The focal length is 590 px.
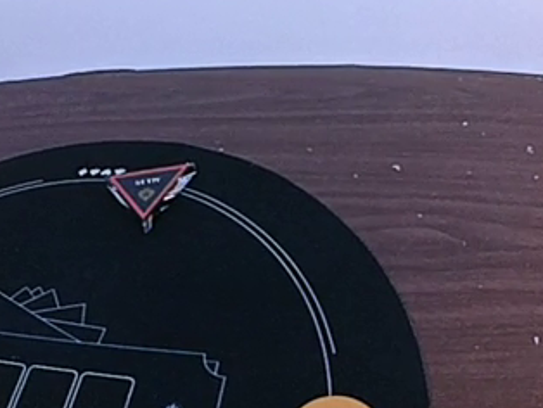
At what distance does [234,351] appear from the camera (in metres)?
0.314

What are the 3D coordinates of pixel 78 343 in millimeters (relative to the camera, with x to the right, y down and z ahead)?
(-114, 80, 327)

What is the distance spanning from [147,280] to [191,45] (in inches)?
11.66

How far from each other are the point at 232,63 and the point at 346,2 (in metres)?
0.130

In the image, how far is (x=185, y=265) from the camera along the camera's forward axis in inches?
14.45

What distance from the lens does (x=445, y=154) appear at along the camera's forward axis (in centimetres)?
43.5

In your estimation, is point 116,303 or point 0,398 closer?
point 0,398

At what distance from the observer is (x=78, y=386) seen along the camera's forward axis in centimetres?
30.4

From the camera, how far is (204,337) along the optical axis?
0.323 metres

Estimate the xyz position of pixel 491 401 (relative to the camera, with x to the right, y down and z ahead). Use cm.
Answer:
(11.3, 10.1, 27.5)

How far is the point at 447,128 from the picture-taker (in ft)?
1.512

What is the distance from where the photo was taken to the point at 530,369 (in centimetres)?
28.7

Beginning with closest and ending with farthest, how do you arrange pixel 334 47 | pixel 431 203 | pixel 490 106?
pixel 431 203
pixel 490 106
pixel 334 47

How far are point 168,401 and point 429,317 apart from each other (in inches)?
6.01

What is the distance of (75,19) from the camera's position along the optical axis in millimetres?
570

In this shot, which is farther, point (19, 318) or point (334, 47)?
point (334, 47)

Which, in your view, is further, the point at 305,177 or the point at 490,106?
the point at 490,106

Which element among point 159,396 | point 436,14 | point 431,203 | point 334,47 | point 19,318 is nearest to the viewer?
point 159,396

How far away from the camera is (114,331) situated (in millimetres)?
332

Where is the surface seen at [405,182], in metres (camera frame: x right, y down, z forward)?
(0.096, -0.016, 0.414)

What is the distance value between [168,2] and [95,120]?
13.6 cm

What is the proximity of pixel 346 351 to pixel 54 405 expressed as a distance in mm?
164

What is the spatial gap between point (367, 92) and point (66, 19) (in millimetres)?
318
